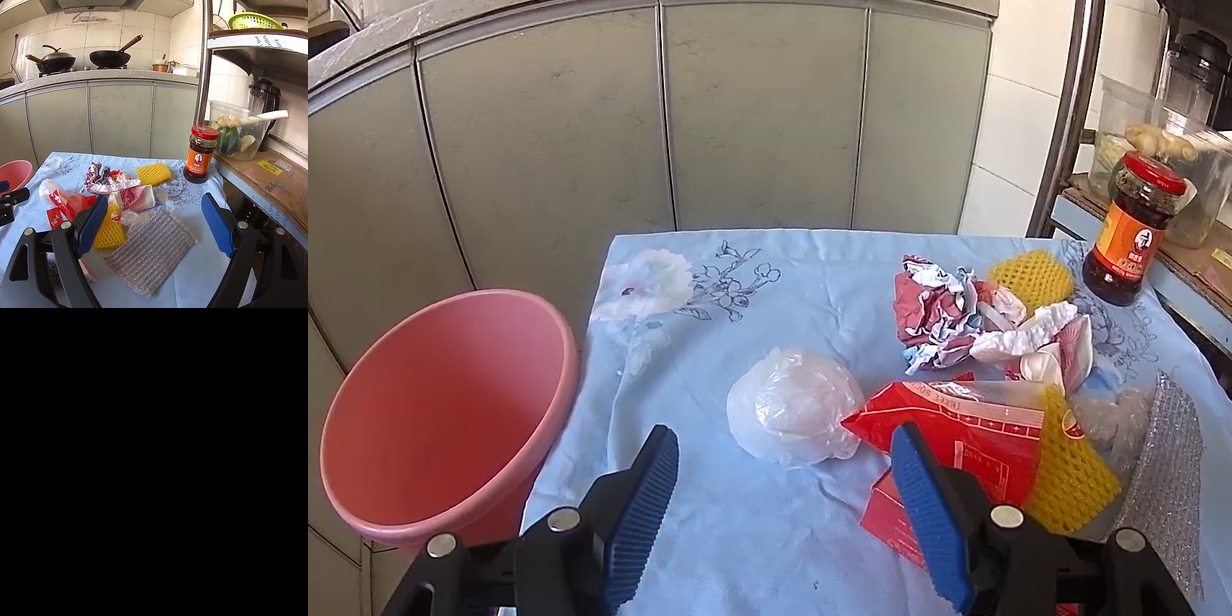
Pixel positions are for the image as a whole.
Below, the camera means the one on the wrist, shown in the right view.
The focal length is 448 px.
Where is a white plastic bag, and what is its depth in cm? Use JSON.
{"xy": [794, 408], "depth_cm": 19.2}
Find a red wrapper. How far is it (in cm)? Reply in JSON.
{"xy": [964, 444], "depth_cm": 16.4}
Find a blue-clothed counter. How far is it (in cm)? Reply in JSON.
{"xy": [717, 587], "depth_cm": 16.7}
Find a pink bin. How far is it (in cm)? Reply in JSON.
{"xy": [451, 415], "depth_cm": 32.0}
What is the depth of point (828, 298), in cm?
32.6
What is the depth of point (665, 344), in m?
0.276
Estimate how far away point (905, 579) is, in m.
0.172
